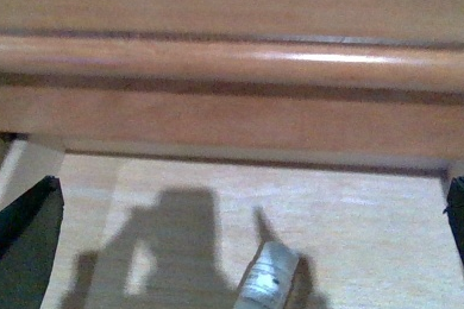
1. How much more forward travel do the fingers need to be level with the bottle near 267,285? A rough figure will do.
About 13 cm along the axis.
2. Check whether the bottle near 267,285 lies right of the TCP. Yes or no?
yes
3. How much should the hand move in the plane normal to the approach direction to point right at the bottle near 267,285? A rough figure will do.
It's 3 cm to the right and 20 cm down in the gripper's frame.
